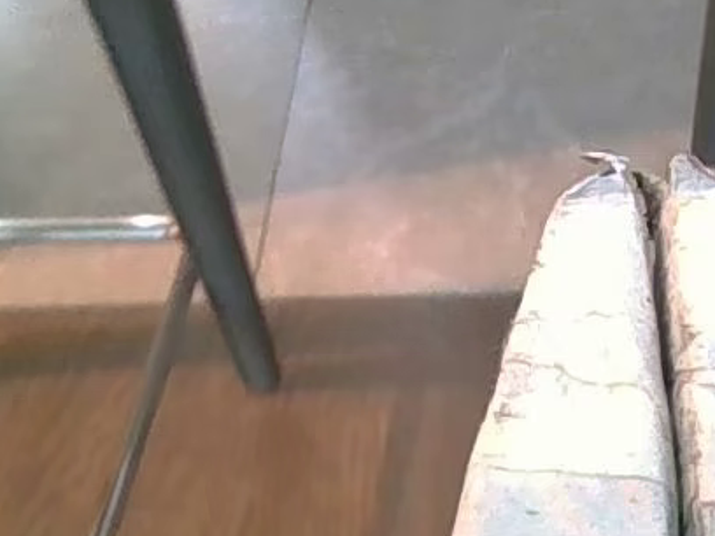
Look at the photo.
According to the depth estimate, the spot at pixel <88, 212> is 1.19 meters from the camera.
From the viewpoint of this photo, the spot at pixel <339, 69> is 1.34 meters away.
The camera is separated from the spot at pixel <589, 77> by 1.27 meters.
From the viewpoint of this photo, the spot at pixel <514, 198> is 1.15 meters away.
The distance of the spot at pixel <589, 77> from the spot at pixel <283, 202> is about 0.38 meters.
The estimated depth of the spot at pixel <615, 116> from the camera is 1.22 meters.
